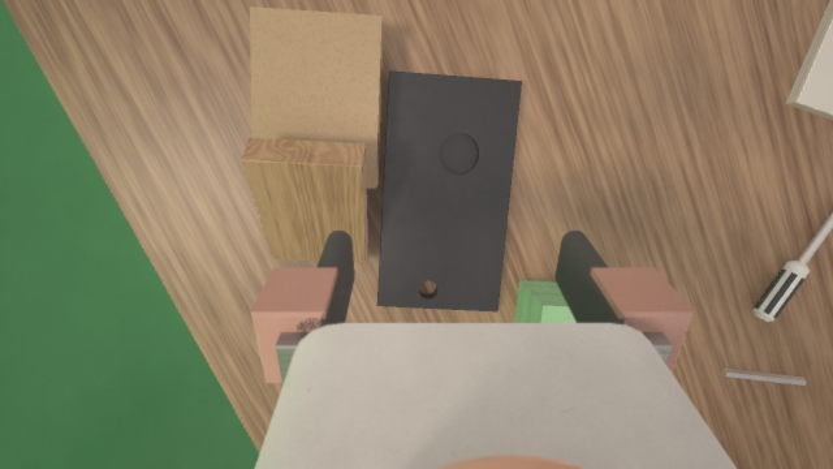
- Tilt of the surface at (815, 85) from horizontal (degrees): 0
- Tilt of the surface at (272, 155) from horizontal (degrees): 47
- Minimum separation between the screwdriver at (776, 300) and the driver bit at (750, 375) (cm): 4.5
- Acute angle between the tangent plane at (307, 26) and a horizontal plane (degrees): 0
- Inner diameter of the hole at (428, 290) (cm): 1.4
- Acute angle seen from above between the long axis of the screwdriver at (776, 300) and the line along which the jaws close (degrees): 60
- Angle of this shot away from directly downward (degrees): 11
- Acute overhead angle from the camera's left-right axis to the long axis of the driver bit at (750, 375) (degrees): 8
